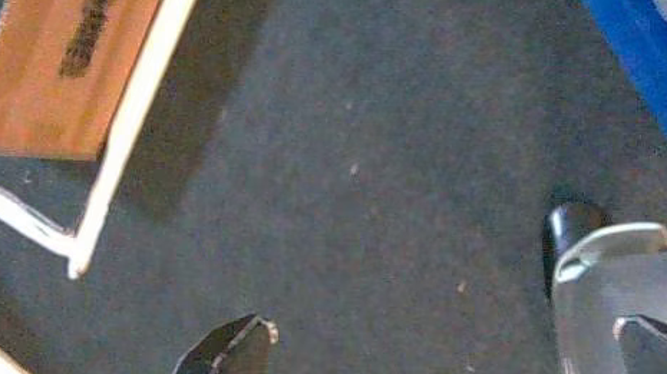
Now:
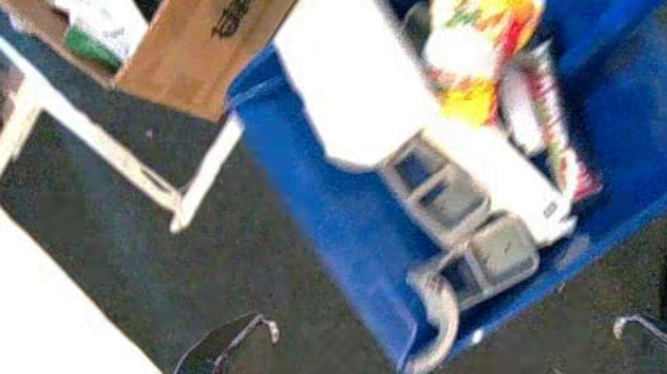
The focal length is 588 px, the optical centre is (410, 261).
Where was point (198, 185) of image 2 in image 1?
[90, 223]
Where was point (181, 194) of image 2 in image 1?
[72, 238]
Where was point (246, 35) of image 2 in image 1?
[100, 71]
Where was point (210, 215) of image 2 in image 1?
[106, 256]
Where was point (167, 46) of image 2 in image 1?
[10, 94]
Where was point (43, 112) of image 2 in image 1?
out of view
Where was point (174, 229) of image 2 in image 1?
[72, 275]
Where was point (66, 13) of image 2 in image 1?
out of view
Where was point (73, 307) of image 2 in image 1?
out of view
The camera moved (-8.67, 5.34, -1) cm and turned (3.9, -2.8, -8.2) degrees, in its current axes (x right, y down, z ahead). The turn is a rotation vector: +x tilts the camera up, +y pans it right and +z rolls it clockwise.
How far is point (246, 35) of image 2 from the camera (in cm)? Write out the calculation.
Match in image 1: (100, 71)
Lens distortion: small
With the camera's turn undone = (100, 71) rotated by (-3.9, 2.8, 8.2) degrees = (168, 80)
Shift in x = 168 - 246 = -78 px
Pixels from centre = 168 - 410 = -242 px
Depth = (focal length × move right - pixels from centre × move ahead) / shift = (588 × (-8.67) - (-242) × (-1)) / (-78) = (-5097.96 - 242) / (-78) = -5339.96 / (-78) = 68.5 cm
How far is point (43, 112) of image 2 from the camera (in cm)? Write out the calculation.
Match in image 1: out of view, so can't triangulate
Depth ≈ 86.9 cm
